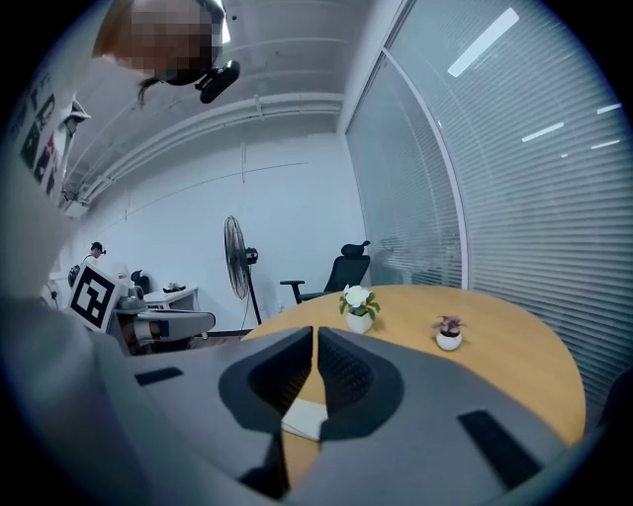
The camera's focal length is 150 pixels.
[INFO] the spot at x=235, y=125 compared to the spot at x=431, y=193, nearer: The spot at x=431, y=193.
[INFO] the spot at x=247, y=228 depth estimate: 1.7m.
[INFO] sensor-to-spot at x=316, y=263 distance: 1.8m.
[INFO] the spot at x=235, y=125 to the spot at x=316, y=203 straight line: 1.8m.
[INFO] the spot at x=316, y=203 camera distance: 1.8m.
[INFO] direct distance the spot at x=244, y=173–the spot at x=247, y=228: 0.8m.
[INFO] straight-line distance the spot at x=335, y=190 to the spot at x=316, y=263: 1.0m.
